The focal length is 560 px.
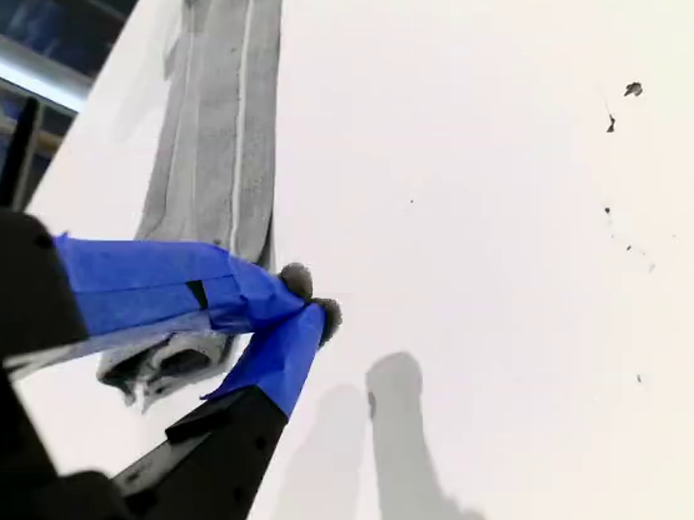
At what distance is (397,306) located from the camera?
0.16m

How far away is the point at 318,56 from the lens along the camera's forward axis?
0.795ft

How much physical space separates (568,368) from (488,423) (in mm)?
22

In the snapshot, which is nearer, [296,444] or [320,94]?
[296,444]

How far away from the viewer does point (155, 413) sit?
0.761 ft

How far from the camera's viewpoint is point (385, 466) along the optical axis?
142 millimetres

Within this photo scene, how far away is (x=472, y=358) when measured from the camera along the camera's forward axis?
0.436 ft

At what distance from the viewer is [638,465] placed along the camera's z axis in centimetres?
9.9

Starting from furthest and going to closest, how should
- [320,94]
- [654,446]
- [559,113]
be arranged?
[320,94], [559,113], [654,446]

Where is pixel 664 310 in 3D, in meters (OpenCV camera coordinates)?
(0.059, 0.009, 0.104)

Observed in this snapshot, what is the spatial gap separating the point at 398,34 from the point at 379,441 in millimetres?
139

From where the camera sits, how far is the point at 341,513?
147 mm

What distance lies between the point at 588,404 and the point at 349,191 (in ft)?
0.35

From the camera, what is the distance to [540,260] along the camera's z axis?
12.7 centimetres

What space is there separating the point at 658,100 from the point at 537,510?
3.43 inches

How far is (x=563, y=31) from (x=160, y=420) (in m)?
0.20

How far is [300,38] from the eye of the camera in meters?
0.26

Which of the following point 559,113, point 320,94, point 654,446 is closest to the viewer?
point 654,446

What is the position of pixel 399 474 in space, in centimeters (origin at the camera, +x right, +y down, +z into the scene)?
(1.3, 5.2, 13.8)

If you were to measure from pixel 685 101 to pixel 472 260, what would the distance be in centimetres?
5.7

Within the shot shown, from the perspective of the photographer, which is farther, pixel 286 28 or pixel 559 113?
pixel 286 28

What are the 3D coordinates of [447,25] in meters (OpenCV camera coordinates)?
(0.032, -0.075, 0.181)

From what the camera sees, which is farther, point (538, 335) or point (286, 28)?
point (286, 28)
